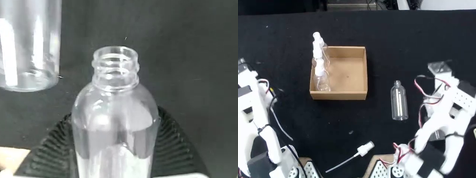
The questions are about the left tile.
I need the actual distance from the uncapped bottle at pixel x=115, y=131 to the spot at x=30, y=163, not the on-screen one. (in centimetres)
Estimated: 3.9 centimetres.

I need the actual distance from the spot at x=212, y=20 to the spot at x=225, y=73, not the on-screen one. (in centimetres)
Estimated: 4.4 centimetres.

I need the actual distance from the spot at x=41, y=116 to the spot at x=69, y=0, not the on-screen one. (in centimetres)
Estimated: 10.1 centimetres.

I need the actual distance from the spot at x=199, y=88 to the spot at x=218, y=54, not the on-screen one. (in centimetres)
Estimated: 3.0 centimetres.

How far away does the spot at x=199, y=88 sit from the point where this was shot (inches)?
The camera is 6.8 inches from the spot at x=199, y=88.

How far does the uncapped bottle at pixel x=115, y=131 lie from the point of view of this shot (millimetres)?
About 105 millimetres from the camera.

